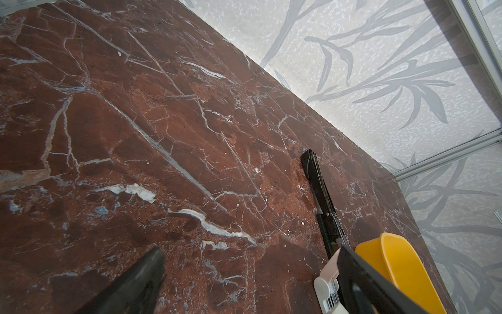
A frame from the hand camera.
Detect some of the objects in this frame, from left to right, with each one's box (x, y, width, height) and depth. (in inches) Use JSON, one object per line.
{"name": "white plastic device", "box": [313, 249, 33, 65], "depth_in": 10.1}
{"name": "yellow plastic container", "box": [355, 233, 91, 81], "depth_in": 16.2}

